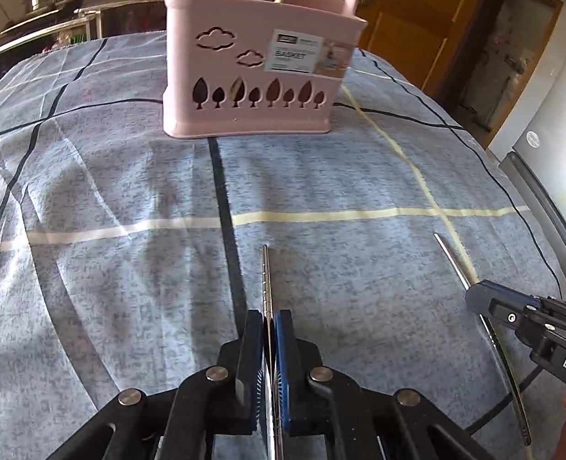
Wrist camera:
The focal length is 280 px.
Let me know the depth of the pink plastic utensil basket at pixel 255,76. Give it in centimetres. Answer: 18.4 centimeters from the camera.
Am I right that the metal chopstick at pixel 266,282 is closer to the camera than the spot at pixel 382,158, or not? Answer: yes
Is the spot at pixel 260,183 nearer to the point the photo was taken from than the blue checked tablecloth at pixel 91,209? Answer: no
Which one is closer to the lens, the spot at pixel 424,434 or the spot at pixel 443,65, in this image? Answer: The spot at pixel 424,434 is nearer.
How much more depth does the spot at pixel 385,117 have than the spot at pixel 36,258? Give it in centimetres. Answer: Around 18.6 centimeters, I think.
